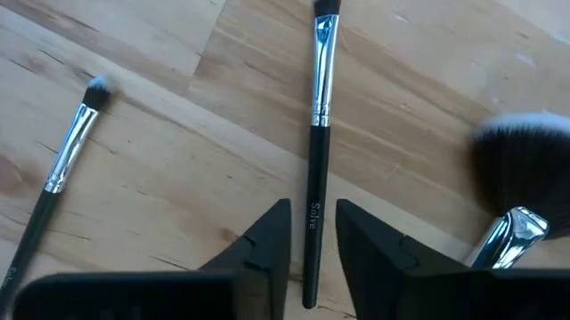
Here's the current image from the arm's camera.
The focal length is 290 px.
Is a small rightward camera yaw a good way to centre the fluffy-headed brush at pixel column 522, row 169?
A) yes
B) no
A
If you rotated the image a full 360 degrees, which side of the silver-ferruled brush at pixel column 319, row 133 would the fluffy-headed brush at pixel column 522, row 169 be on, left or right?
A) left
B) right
B
